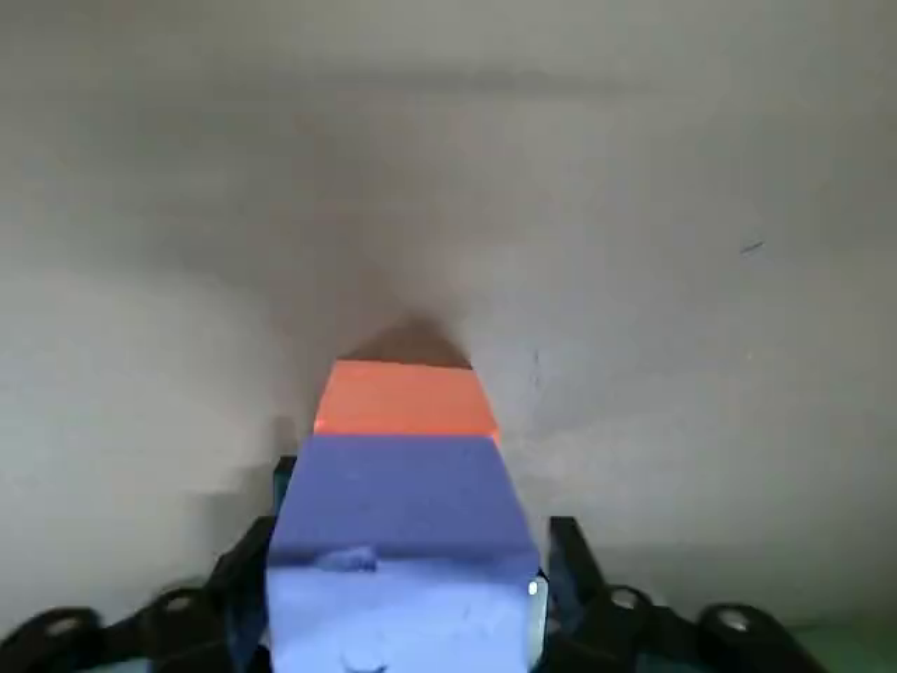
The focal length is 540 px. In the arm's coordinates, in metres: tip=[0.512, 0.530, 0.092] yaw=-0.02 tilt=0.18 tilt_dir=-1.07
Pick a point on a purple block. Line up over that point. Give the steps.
Purple block: at (400, 555)
Spot straight below the gripper: (420, 528)
Offset right in the image: about -0.005 m
Offset up in the image: about 0.019 m (as if seen from straight overhead; perspective puts the point's pixel below the landing spot)
Image right, in the arm's axes = (cos(yaw), sin(yaw)) = (cos(-0.02), sin(-0.02)) = (1.000, -0.020)
Image up, in the arm's axes = (-sin(yaw), cos(yaw)) = (0.020, 1.000)
Move = offset right * image right + offset up * image up = -0.005 * (1.000, -0.020) + 0.019 * (0.020, 1.000) = (-0.005, 0.019) m
Goal = tip + move = (0.512, 0.530) + (-0.005, 0.019) = (0.507, 0.549) m
Length of the move = sqrt((-0.005)^2 + 0.019^2) = 0.01965 m
Lined up to begin with (within 0.02 m)? 0.01965 < 0.02, so yes
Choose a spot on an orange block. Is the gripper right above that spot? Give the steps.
Orange block: at (408, 401)
Spot straight below the gripper: (420, 528)
Offset right in the image: about -0.001 m
Offset up in the image: about 0.018 m
Image right, in the arm's axes = (cos(yaw), sin(yaw)) = (cos(-0.02), sin(-0.02)) = (1.000, -0.020)
Image up, in the arm's axes = (-sin(yaw), cos(yaw)) = (0.020, 1.000)
Move = offset right * image right + offset up * image up = -0.001 * (1.000, -0.020) + 0.018 * (0.020, 1.000) = (-0.001, 0.018) m
Goal = tip + move = (0.512, 0.530) + (-0.001, 0.018) = (0.511, 0.548) m
Length of the move = sqrt((-0.001)^2 + 0.018^2) = 0.018 m
Lined up (within 0.02 m)? 0.018 < 0.02, so yes
